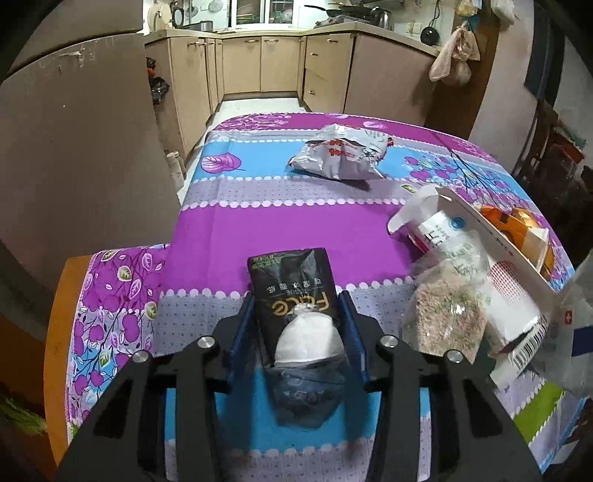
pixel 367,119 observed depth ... 33.5 cm
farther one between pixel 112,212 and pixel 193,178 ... pixel 112,212
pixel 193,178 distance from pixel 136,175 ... 42.6 cm
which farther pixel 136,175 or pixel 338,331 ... pixel 136,175
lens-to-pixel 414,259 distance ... 15.4 cm
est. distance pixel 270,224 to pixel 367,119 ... 29.8 cm
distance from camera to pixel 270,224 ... 16.6 cm
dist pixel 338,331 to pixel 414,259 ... 9.0 cm
